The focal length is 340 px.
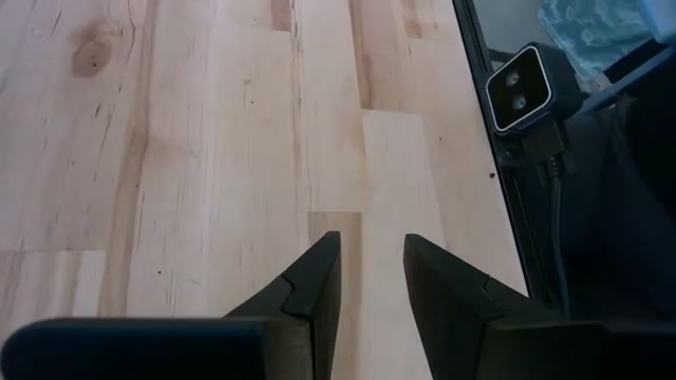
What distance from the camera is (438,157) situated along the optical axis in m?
0.225

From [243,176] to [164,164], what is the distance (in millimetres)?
40

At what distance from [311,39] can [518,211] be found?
180 mm

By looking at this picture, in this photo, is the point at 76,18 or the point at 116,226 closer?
the point at 116,226

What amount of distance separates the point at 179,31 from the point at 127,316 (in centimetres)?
16.3

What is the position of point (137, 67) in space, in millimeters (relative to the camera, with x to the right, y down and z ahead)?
(-114, -70, 190)

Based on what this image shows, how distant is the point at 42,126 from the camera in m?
0.165

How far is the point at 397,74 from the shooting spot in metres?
0.241

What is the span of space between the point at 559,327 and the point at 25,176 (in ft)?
0.680

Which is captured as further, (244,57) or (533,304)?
(244,57)

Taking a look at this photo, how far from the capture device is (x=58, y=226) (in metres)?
0.152

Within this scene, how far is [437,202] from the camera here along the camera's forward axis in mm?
212

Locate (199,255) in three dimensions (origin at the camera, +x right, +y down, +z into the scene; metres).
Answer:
(-0.068, 0.031, 0.164)

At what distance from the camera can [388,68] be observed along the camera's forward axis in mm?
241

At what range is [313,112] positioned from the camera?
8.29 inches

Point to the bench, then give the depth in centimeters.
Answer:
(190, 158), 18.0 centimeters

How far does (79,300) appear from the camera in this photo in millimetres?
145

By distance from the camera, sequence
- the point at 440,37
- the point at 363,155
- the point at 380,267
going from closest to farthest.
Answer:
the point at 380,267
the point at 363,155
the point at 440,37
